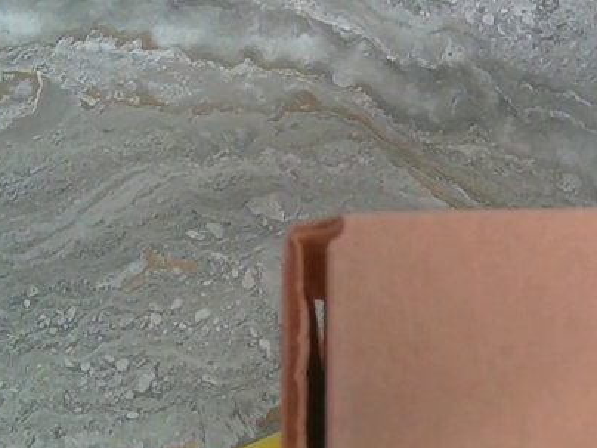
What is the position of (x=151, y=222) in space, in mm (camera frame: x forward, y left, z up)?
(165, 41, 0)

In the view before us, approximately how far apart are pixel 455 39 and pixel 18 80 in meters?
0.133

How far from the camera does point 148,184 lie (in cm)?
16.8

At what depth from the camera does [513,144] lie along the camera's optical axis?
0.563 ft

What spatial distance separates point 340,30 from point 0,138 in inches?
4.17

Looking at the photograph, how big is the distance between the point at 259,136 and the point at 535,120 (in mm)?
83

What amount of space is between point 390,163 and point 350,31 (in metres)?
0.045

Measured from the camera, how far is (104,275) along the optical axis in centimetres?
16.1

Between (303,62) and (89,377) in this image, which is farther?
(303,62)

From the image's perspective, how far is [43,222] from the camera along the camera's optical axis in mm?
165

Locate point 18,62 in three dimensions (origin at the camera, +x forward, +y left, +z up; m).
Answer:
(0.178, 0.084, 0.048)

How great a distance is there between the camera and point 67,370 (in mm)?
154

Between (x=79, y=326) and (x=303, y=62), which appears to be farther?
(x=303, y=62)

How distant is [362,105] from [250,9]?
47 millimetres

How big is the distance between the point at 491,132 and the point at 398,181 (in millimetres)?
33

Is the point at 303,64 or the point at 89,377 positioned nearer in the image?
the point at 89,377

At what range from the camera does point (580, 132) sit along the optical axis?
17.3 cm

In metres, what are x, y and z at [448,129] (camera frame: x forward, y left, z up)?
(0.173, -0.045, 0.028)

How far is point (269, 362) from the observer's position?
0.155 m

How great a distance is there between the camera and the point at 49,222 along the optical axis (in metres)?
0.165

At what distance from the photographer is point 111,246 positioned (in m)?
0.163
